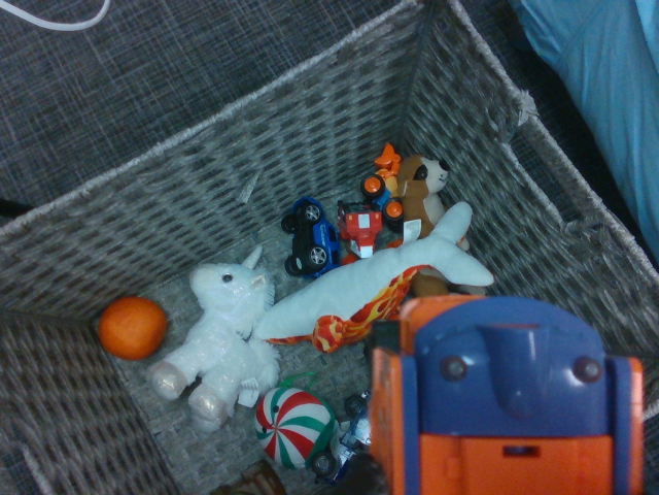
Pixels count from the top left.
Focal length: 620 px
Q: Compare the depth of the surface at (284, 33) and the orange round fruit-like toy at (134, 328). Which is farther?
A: surface at (284, 33)
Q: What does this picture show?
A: It shows a grey woven basket holding plush toys, small toy vehicles and a few round objects, seen from above with an orange and blue object close to the camera.
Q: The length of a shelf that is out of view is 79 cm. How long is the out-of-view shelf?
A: The shelf is 79 cm long.
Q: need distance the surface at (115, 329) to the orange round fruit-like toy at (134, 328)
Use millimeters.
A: 18
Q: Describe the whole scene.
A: A camera looks down into a grey woven basket with a white unicorn plush, a pale whale-like plush with a flame-patterned underside, a brown plush animal, toy vehicles, an orange ball-like item and a striped red, white and green ball. A large orange and blue object fills the lower right, close to the camera. Dark grey woven fabric surrounds the basket, with light blue fabric at the upper right.
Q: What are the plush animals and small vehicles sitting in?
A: A grey woven basket
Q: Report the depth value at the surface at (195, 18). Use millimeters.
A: 743
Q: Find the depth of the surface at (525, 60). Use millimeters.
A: 731
